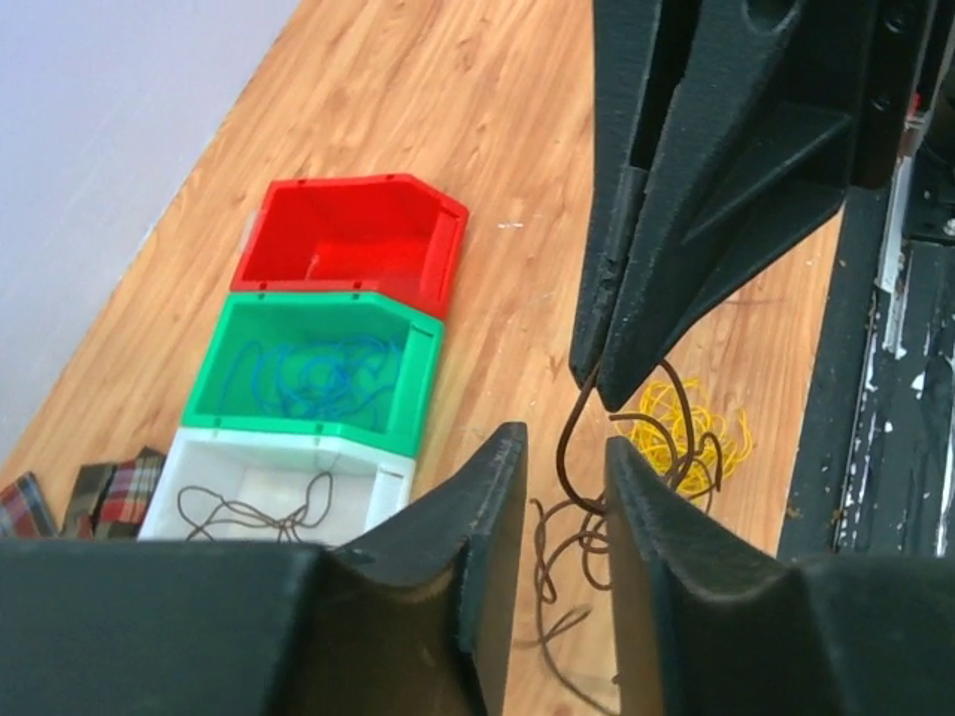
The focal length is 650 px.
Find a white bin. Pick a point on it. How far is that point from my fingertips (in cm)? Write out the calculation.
Where the fingertips would meet: at (563, 445), depth ≈ 14.9 cm
White bin: at (258, 469), depth ≈ 54.7 cm
Ahead = object depth − fingertip depth = 54.7 − 14.9 = 39.8 cm
Right of the fingertips ≈ -26.2 cm
Down from the fingertips ≈ 7.1 cm
Distance = √(ahead² + right² + down²) = √(39.8² + (-26.2)² + 7.1²) = 48.2 cm
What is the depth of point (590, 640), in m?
0.455
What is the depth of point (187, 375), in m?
0.618
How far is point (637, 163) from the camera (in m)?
0.124
